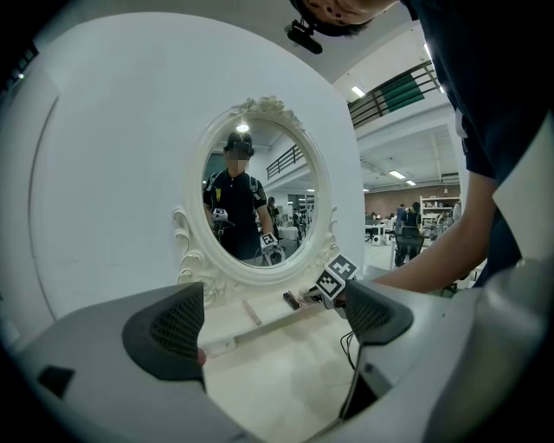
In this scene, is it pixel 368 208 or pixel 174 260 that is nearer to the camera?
pixel 174 260

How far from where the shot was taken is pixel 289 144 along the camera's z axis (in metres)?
0.53

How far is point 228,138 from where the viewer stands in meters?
0.40

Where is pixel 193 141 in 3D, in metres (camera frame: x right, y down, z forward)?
(-0.269, -0.253, 0.350)

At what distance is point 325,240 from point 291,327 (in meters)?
0.38

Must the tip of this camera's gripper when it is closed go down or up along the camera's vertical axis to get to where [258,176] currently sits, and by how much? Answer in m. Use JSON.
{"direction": "up", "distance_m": 0.217}

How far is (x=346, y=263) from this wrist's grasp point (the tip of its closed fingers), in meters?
0.23

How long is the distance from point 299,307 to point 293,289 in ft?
0.39

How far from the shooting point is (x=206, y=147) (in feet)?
1.18

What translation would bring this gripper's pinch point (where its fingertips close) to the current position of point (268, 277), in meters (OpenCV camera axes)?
(-0.032, 0.150, 0.319)

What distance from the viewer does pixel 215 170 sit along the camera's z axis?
1.297 ft

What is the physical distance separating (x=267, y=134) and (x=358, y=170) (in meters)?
0.69

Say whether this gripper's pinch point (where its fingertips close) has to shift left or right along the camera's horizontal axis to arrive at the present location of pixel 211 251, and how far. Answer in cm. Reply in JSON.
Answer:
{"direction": "left", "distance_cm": 19.6}

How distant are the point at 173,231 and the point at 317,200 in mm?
579

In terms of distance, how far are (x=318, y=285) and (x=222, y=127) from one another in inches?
21.90

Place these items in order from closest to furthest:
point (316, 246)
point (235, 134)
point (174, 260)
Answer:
point (174, 260)
point (235, 134)
point (316, 246)

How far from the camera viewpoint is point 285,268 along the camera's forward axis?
47.4 cm

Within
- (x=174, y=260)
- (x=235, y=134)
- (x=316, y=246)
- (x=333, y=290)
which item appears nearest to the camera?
(x=333, y=290)

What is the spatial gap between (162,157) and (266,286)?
1.812 feet

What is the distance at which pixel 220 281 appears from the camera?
37.5 centimetres

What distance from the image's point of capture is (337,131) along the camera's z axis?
68.5cm

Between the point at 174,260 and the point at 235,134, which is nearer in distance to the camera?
the point at 174,260

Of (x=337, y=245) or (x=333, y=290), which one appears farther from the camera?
(x=337, y=245)

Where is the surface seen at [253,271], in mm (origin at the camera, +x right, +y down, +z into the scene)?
(-75, 176, 416)

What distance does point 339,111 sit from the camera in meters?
0.73

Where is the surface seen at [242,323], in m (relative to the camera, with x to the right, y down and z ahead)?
(-0.093, 0.294, 0.304)

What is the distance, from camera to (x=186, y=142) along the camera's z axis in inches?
13.43
